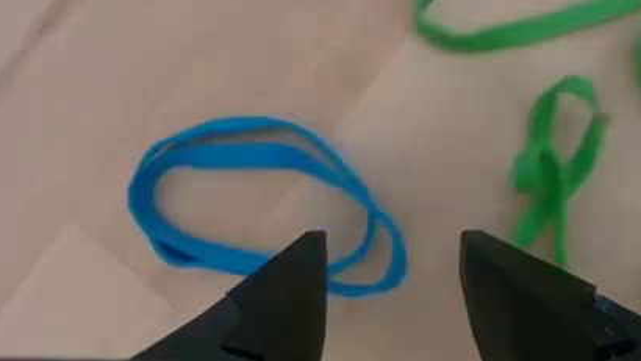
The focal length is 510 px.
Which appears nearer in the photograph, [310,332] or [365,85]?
[310,332]

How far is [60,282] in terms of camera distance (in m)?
0.15

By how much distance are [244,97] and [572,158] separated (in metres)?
0.09

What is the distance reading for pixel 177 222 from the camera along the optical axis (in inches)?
5.76

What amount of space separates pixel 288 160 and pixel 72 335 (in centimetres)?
8.1

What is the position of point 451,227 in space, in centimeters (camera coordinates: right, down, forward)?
(3.5, 1.3, 13.4)

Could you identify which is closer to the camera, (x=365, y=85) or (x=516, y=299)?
(x=516, y=299)

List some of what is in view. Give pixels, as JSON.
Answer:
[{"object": "blue band", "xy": [258, 207]}]

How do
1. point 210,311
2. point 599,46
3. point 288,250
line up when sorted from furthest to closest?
point 599,46
point 288,250
point 210,311

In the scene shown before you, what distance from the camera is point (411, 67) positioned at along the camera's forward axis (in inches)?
5.44

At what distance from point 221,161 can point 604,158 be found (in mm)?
104

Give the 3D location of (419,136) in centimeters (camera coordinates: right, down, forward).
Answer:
(2.7, -1.2, 13.7)

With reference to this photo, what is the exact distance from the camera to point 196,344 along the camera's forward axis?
62 mm

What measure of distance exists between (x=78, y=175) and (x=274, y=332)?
0.11m

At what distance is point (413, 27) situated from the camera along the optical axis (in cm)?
13.9

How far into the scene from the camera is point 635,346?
0.194 ft

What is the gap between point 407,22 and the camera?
0.456 feet

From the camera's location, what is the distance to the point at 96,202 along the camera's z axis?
0.15 m
